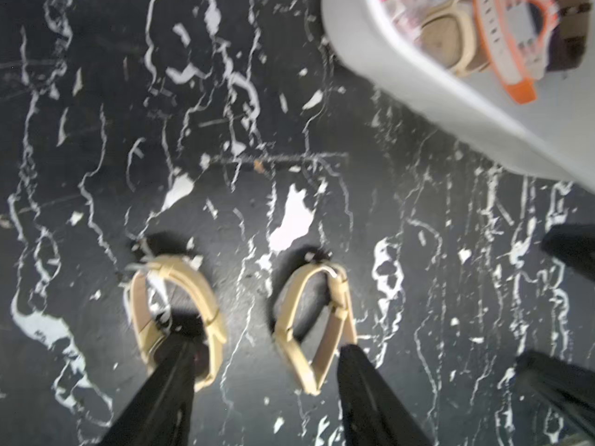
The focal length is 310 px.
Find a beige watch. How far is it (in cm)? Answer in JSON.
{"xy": [311, 373], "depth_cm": 17.5}
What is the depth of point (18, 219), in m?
0.16
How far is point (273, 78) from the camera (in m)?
0.19
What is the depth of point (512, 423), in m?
0.27
